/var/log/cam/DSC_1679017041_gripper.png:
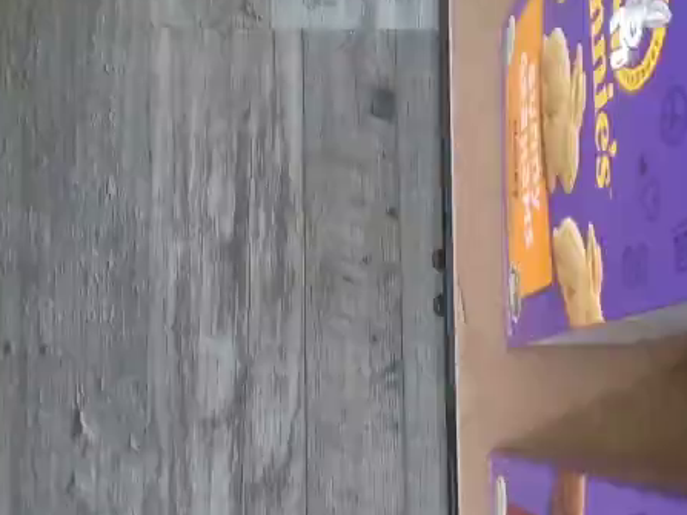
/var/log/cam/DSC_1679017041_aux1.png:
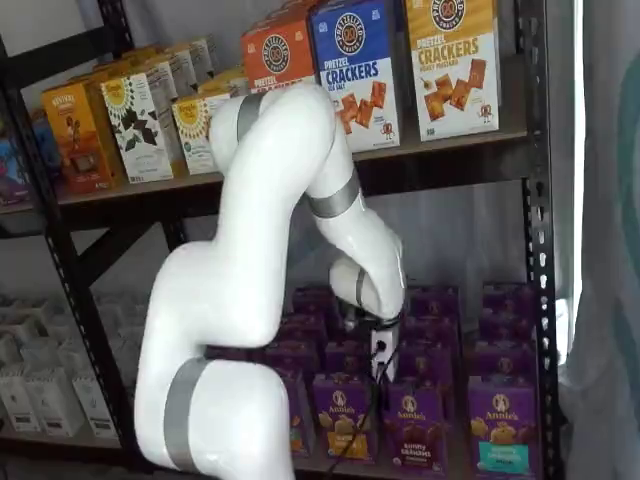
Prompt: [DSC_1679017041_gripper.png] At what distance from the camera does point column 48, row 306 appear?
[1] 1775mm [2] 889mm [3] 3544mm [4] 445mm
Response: [4] 445mm

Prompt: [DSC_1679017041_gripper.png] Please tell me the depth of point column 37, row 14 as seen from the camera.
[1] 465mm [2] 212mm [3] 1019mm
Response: [1] 465mm

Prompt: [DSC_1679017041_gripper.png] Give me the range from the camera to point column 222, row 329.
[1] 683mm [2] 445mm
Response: [2] 445mm

